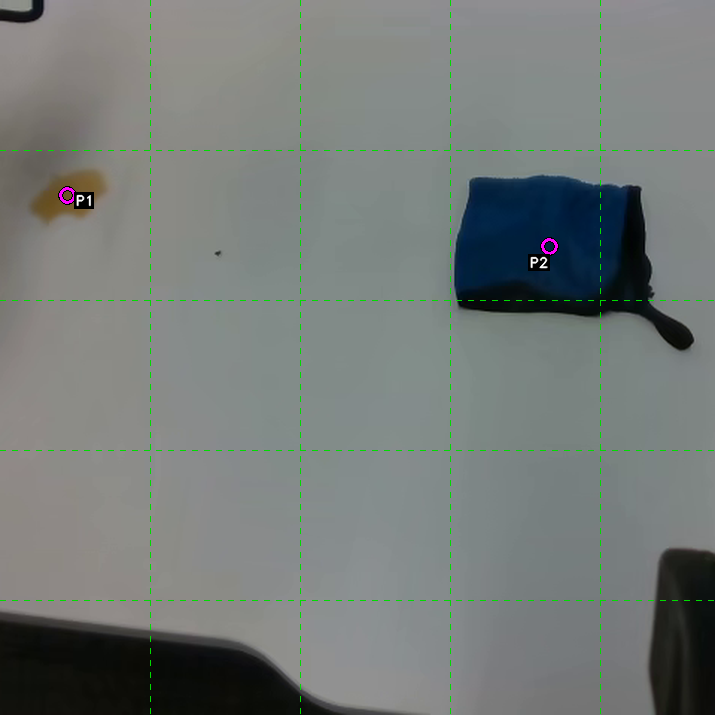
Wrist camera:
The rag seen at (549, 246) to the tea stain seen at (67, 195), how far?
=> Straight line: 12.9 in.
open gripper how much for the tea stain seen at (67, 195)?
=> Just about 1.9 in.
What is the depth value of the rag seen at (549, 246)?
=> Close to 23.1 in.
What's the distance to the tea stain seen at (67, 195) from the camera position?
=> Approximately 24.4 in.
